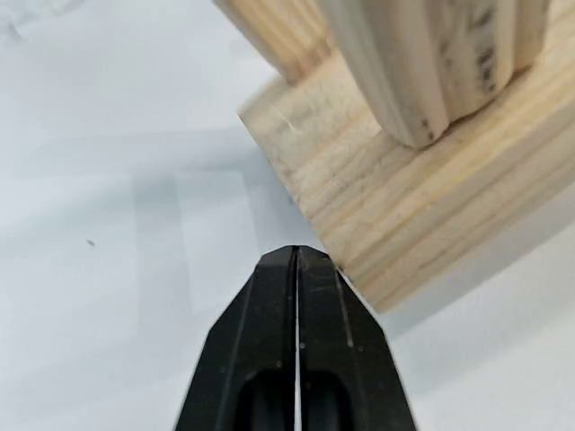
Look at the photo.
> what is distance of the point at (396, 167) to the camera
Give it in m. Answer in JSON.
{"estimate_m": 0.089}
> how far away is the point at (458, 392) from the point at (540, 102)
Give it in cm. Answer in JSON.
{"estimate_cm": 10.8}
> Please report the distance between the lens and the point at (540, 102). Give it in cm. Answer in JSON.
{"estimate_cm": 7.6}
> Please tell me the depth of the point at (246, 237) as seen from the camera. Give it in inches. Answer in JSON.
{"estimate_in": 6.3}
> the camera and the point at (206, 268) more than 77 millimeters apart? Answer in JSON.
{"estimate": true}
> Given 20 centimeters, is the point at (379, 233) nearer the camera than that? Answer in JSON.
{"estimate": true}
